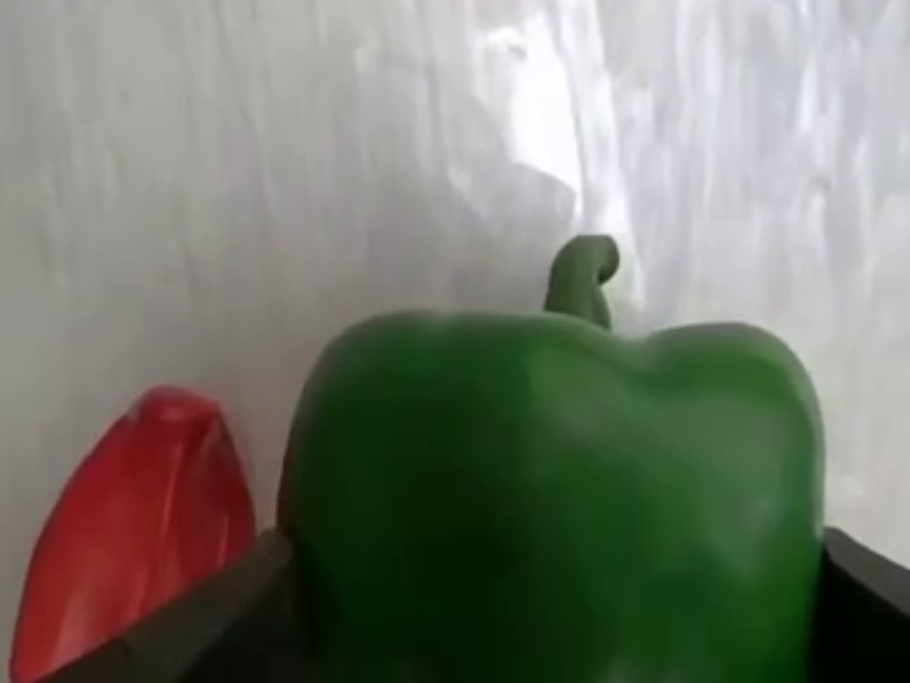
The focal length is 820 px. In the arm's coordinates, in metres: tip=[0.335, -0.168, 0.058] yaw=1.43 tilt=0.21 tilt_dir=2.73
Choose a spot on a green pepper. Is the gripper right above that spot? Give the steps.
Green pepper: at (557, 600)
Where the gripper would land: (546, 568)
Gap right in the picture ≈ -0.003 m
Gap up in the picture ≈ 0.006 m, after correcting for the viewing angle (in raw pixels, the point is below the landing spot)
Picture right, in the arm's axes = (cos(yaw), sin(yaw)) = (cos(1.43), sin(1.43)) = (0.140, 0.990)
Picture up, in the arm's axes = (-sin(yaw), cos(yaw)) = (-0.990, 0.140)
Move = gap right * picture right + gap up * picture up = -0.003 * (0.140, 0.990) + 0.006 * (-0.990, 0.140) = (-0.006, -0.002) m
Target = tip + move = (0.335, -0.168) + (-0.006, -0.002) = (0.329, -0.170) m
Length of the move = sqrt((-0.006)^2 + (-0.002)^2) = 0.006 m
Lined up (within 0.02 m)? 0.006 < 0.02, so yes
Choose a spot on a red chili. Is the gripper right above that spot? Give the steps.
Red chili: at (137, 565)
Where the gripper would land: (546, 568)
Gap right in the picture ≈ -0.062 m
Gap up in the picture ≈ -0.007 m
Picture right, in the arm's axes = (cos(yaw), sin(yaw)) = (cos(1.43), sin(1.43)) = (0.140, 0.990)
Picture up, in the arm's axes = (-sin(yaw), cos(yaw)) = (-0.990, 0.140)
Move = gap right * picture right + gap up * picture up = -0.062 * (0.140, 0.990) + (-0.007) * (-0.990, 0.140) = (-0.002, -0.062) m
Target = tip + move = (0.335, -0.168) + (-0.002, -0.062) = (0.333, -0.230) m
Length of the move = sqrt((-0.002)^2 + (-0.062)^2) = 0.062 m
Lined up (within 0.02 m)? 0.062 >= 0.02, so no
